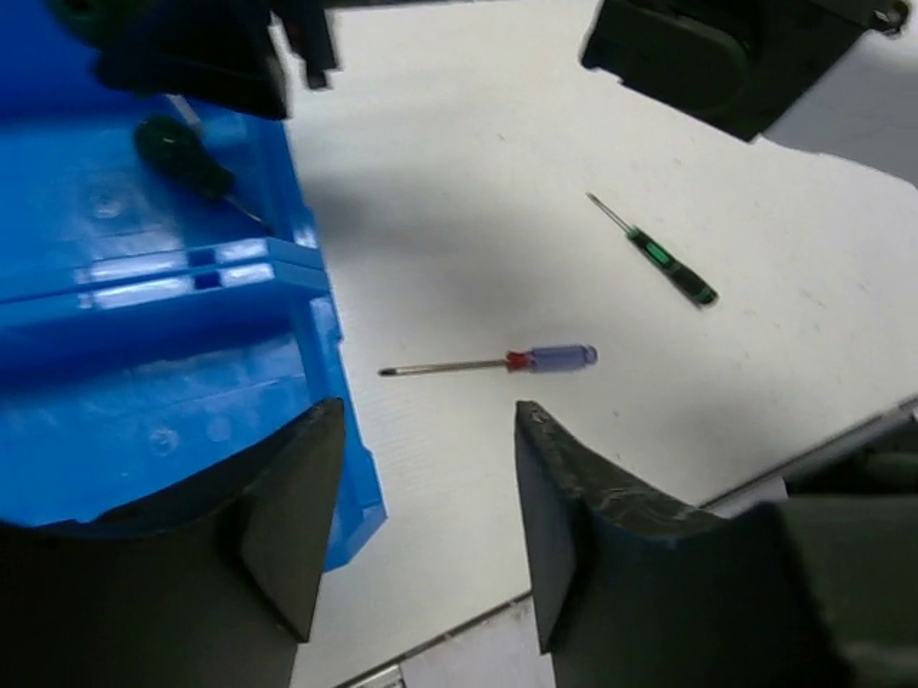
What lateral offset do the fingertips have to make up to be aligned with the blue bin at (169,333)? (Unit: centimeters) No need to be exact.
About 16 centimeters to the left, I think.
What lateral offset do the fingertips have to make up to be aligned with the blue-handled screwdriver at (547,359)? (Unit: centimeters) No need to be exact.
About 8 centimeters to the right, I think.
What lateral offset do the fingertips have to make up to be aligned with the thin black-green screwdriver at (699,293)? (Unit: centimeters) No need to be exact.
About 22 centimeters to the right, I think.
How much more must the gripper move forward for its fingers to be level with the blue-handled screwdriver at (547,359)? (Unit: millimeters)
About 189 millimeters along the axis.
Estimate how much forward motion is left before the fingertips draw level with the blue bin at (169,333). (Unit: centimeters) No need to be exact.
Roughly 13 centimeters ahead of the tips.
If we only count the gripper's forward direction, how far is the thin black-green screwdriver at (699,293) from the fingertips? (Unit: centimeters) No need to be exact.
The thin black-green screwdriver at (699,293): 27 centimeters.
